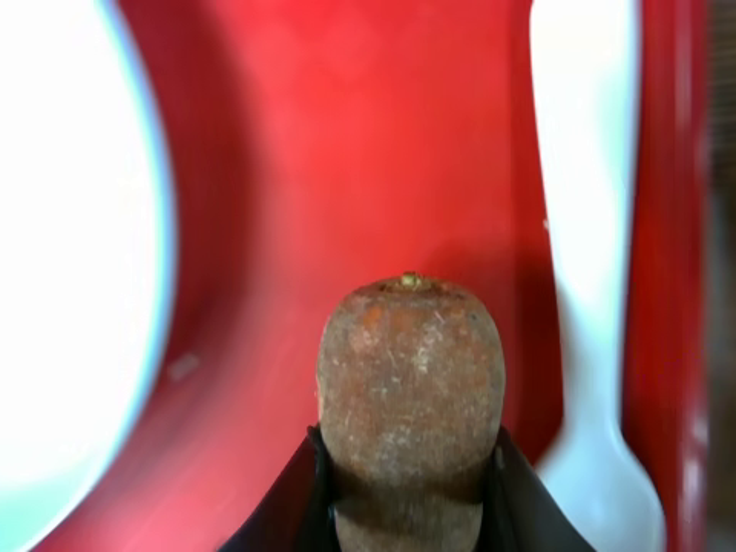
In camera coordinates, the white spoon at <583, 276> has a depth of 10.7 cm.
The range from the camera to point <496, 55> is 11.1 cm.
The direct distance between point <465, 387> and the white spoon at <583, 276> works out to 5.0 cm.
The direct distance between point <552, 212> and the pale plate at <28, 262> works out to 12.1 cm.
